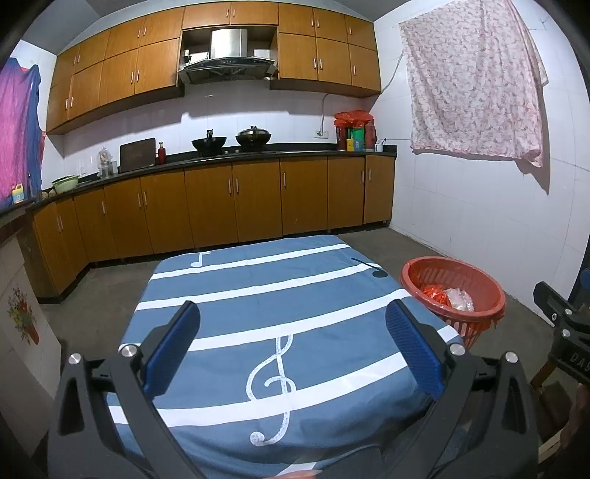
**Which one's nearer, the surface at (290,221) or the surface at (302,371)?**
The surface at (302,371).

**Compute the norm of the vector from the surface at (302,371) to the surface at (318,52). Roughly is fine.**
2.4 metres.

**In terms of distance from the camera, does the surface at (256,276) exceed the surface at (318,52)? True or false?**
False.

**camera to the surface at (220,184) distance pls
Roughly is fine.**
1.6 metres.

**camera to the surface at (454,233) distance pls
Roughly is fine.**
1.5 metres.

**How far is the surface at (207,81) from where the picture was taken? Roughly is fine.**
1.7 metres.

